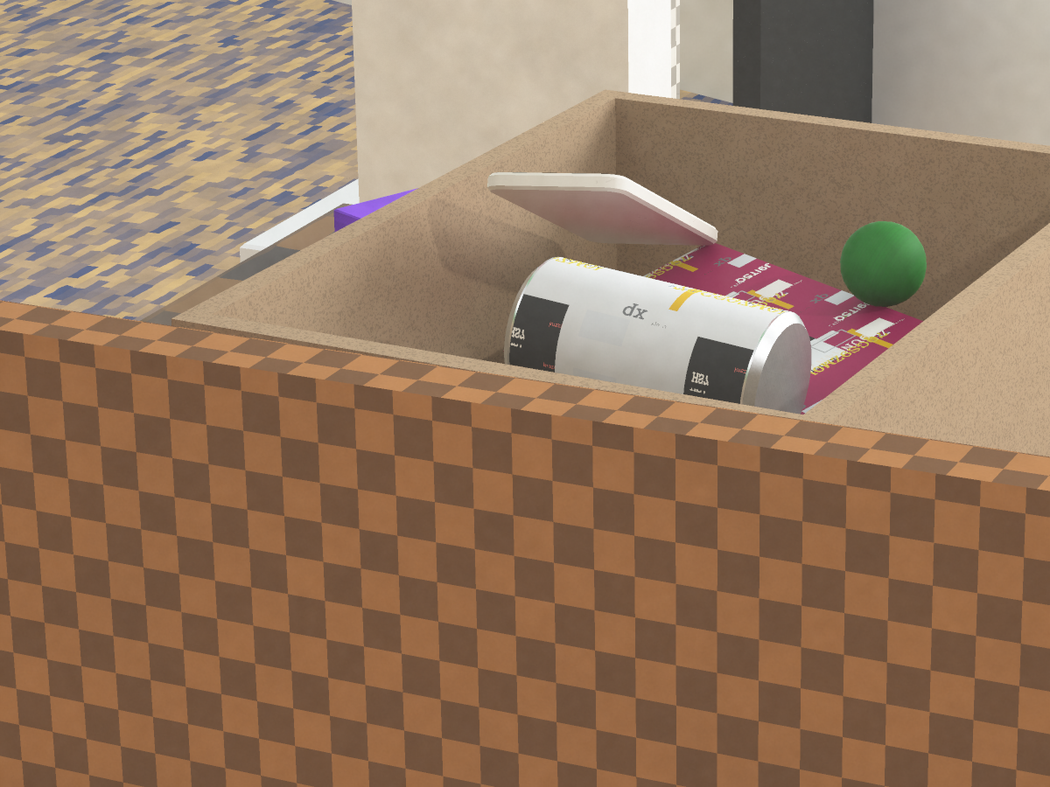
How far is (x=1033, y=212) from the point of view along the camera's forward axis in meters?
1.667

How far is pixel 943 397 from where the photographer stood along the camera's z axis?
1.427 meters

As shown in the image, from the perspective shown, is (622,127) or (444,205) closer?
(444,205)

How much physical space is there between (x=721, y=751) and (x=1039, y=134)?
4.157 meters

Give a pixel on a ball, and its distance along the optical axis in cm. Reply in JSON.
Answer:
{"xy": [883, 263], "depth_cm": 156.3}

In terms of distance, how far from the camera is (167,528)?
0.880 m

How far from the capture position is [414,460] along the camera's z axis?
83.9cm

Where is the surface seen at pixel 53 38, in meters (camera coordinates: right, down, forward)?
(-0.800, -0.603, 5.799)

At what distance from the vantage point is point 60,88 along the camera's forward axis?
549.9 centimetres

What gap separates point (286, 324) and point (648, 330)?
0.164m

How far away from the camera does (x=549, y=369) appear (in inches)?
58.64

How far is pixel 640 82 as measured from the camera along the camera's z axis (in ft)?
9.533

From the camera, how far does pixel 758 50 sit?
4.684 metres

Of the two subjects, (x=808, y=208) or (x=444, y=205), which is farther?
(x=808, y=208)

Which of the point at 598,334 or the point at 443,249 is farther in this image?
the point at 443,249

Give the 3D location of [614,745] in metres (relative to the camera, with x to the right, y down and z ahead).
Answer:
(0.022, 0.087, 0.841)

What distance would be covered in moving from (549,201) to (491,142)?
136.6cm

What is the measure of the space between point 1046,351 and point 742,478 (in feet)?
2.490
